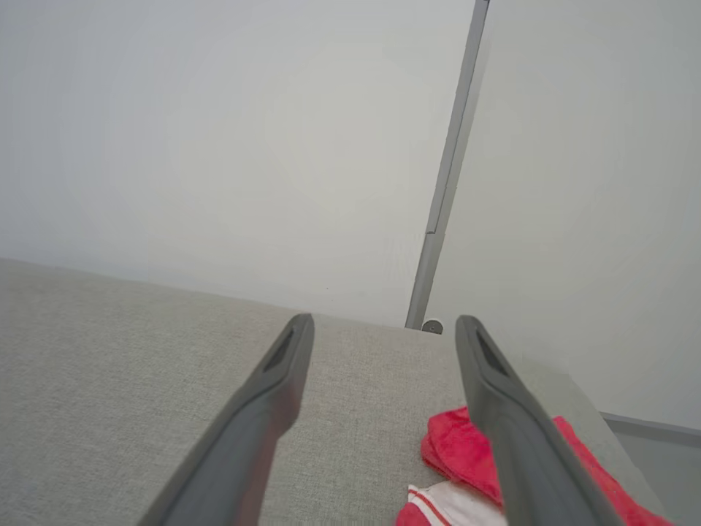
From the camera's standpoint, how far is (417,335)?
1.510 feet

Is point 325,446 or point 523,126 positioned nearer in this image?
point 325,446

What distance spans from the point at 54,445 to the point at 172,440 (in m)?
0.077

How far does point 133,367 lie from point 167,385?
43mm

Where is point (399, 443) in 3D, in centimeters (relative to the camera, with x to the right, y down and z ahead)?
(4.0, 14.8, 29.3)

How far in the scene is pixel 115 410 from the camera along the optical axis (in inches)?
11.41

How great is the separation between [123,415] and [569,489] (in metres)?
0.320

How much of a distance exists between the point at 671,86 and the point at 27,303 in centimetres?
91.3

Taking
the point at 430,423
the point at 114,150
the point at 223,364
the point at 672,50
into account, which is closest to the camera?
the point at 430,423

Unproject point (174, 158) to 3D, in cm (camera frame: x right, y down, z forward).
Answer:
(-30.3, -17.9, 64.4)

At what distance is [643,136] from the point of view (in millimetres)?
536

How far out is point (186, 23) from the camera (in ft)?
1.829

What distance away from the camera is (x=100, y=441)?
10.39 inches

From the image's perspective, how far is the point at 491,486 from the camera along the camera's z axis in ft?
0.770

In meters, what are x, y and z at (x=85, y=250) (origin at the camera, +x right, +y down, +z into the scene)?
(-0.517, -0.025, 0.736)

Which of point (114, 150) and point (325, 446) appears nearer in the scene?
point (325, 446)

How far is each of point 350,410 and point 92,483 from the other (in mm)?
185

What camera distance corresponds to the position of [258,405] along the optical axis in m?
0.074

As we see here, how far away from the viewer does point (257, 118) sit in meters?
0.601

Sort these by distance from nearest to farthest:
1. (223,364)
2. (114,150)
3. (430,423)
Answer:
(430,423) < (223,364) < (114,150)

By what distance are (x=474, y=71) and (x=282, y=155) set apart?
1.103ft

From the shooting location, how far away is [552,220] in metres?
0.607

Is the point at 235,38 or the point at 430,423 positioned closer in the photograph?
the point at 430,423
